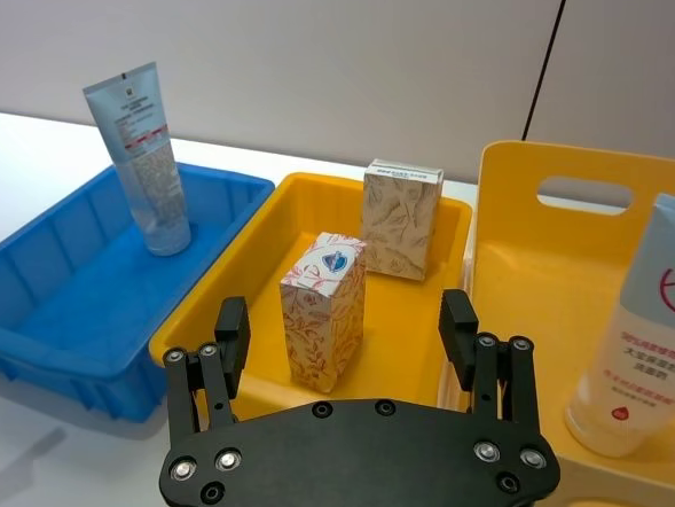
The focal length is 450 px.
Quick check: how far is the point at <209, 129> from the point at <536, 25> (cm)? 43.6 cm.
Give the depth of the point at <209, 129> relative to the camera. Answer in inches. 25.7 in.
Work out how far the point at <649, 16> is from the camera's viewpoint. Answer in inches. 17.1 in.
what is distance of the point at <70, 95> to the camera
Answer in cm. 68.3 cm.
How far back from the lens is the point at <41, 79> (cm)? 67.8 cm.
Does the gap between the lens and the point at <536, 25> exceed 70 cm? No.
